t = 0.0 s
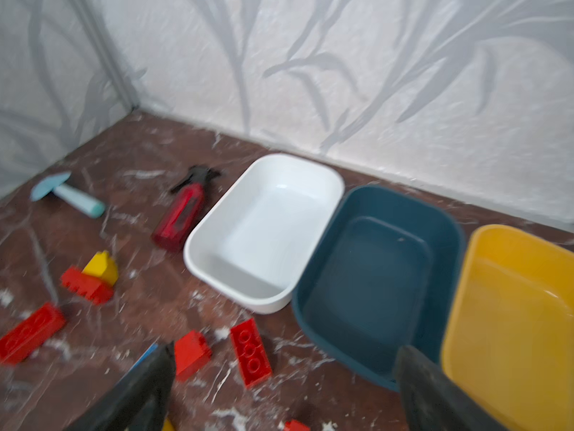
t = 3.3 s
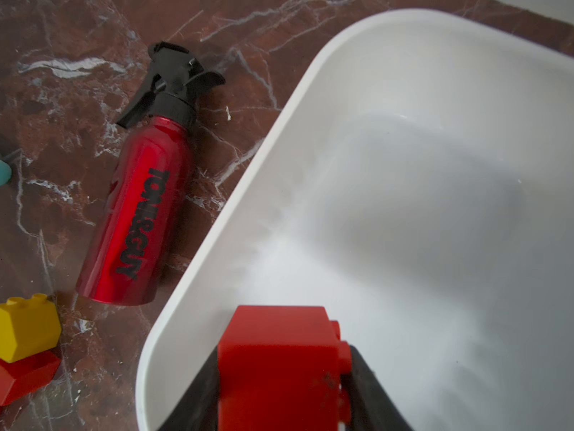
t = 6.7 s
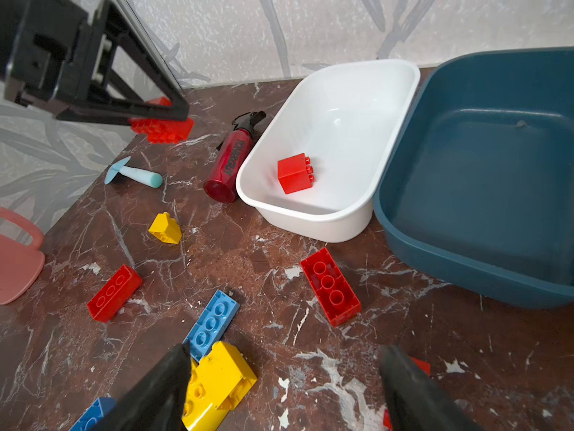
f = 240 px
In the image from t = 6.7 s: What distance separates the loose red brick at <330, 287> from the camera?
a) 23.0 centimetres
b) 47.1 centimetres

a) 23.0 centimetres

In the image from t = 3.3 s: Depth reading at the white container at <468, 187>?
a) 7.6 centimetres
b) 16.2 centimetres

b) 16.2 centimetres

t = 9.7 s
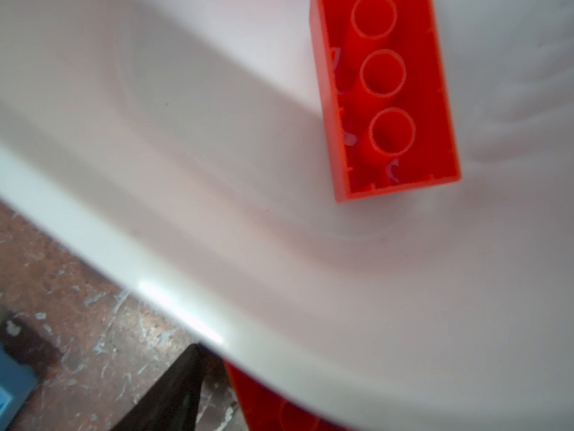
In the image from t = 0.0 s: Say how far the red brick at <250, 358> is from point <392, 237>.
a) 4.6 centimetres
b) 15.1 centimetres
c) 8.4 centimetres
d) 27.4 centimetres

d) 27.4 centimetres

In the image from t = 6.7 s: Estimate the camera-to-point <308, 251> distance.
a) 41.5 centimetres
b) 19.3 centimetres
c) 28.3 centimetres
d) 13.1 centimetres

c) 28.3 centimetres

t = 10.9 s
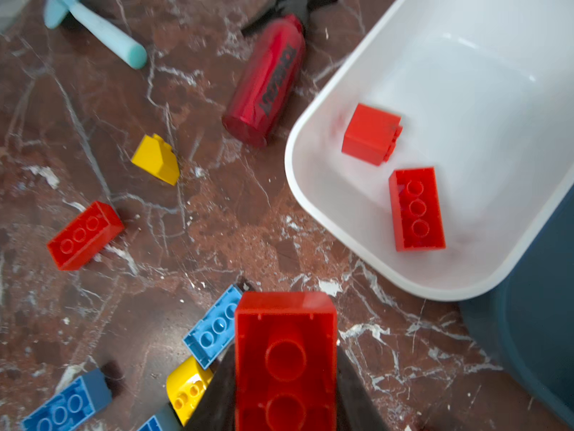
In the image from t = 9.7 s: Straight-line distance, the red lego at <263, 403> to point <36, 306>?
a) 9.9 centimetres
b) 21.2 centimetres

a) 9.9 centimetres

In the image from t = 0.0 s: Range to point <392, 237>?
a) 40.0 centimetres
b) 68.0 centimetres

a) 40.0 centimetres

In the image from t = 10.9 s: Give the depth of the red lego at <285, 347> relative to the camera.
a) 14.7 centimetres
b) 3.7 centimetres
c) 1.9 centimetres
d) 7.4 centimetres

d) 7.4 centimetres

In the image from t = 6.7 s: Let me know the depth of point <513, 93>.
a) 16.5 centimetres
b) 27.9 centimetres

b) 27.9 centimetres

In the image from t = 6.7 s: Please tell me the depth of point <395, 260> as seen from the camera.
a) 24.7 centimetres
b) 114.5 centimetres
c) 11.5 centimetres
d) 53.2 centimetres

a) 24.7 centimetres

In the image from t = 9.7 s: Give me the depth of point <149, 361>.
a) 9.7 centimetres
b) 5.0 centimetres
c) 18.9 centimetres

a) 9.7 centimetres

